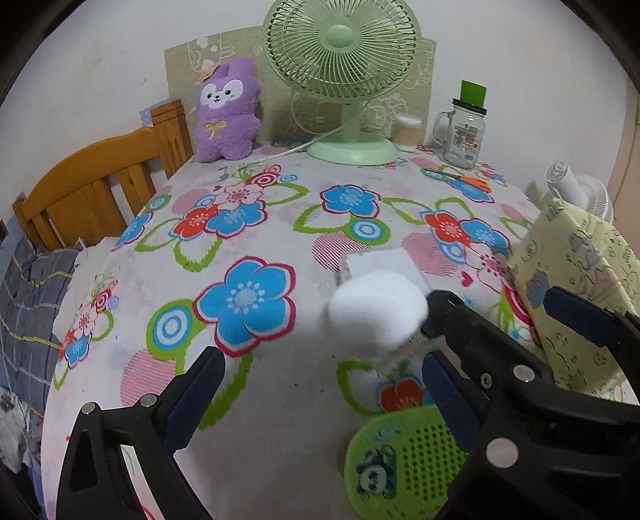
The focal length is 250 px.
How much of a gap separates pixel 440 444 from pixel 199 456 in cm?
14.2

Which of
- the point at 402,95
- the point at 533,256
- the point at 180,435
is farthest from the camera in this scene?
the point at 402,95

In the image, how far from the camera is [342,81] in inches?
9.81

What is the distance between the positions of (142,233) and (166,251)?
0.248ft

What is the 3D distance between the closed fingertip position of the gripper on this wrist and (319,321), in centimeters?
4.4

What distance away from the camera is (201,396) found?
84 millimetres

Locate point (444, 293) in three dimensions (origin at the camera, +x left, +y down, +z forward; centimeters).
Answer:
(-7.8, 0.9, 14.5)

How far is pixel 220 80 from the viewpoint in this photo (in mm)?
322

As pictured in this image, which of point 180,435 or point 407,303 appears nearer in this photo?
point 180,435

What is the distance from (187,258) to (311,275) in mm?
129

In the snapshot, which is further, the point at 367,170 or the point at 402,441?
the point at 367,170

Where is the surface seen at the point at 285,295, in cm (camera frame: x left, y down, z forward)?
(2.9, 1.2, 19.0)

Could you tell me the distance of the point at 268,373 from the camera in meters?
0.148

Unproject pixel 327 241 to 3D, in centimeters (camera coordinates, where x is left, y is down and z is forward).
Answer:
(-0.5, -3.7, 23.4)

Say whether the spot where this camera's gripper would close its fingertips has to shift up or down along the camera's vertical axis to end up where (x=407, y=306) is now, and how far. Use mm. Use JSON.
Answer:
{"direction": "up", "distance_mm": 21}

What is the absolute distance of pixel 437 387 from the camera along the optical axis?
0.292 feet

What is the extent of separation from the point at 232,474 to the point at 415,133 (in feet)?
1.884

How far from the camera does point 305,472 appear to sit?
10.6 centimetres

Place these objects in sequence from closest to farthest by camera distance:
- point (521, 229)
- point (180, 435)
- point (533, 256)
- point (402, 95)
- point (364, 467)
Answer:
point (180, 435)
point (364, 467)
point (533, 256)
point (521, 229)
point (402, 95)

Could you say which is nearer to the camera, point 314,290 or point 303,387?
point 303,387

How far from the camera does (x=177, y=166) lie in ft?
1.479

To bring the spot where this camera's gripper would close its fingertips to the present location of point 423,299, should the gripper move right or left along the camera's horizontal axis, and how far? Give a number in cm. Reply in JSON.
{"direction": "right", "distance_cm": 5.6}

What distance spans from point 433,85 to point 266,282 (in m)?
0.571

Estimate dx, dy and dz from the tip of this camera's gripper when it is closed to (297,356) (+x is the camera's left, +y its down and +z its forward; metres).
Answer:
(0.016, 0.016, 0.025)

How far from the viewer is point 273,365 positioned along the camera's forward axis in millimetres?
151

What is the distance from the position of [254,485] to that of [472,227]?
0.331 metres

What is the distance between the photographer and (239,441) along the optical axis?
11.6 cm
